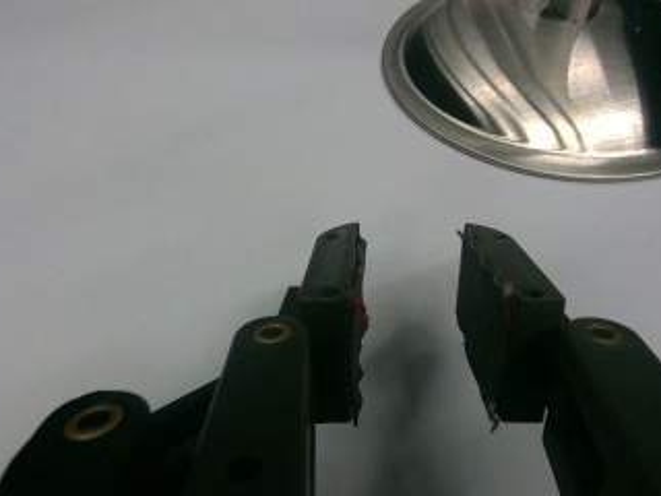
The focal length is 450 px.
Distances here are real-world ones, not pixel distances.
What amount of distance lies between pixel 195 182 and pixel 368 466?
0.366 feet

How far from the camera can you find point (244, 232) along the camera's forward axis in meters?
0.15

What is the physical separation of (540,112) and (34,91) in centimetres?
21.7

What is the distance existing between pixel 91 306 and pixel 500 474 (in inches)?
4.74

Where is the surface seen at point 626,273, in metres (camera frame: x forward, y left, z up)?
(0.120, -0.084, -0.007)

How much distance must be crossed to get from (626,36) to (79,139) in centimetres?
22.1

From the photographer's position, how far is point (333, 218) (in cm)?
14.6

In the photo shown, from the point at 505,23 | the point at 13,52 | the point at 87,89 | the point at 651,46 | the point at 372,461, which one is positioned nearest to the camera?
the point at 372,461

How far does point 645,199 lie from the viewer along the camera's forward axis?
0.440 ft

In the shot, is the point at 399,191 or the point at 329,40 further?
the point at 329,40

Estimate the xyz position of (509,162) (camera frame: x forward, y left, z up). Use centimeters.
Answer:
(14.7, -6.1, 2.9)

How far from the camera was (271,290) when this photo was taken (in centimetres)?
13.3

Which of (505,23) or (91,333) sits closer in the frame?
(91,333)

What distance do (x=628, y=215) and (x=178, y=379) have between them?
0.14 meters

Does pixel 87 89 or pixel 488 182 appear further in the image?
pixel 87 89

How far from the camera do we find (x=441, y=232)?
0.14 metres

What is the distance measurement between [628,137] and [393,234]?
0.294ft

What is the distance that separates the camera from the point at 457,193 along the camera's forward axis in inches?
5.74

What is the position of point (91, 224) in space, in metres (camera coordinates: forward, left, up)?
(0.159, 0.080, 0.008)

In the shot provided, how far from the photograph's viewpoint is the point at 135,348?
12.8 cm

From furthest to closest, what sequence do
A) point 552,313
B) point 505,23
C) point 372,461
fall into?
point 505,23, point 372,461, point 552,313

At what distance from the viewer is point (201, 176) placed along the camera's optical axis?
16.6 cm

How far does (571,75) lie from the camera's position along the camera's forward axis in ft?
0.53
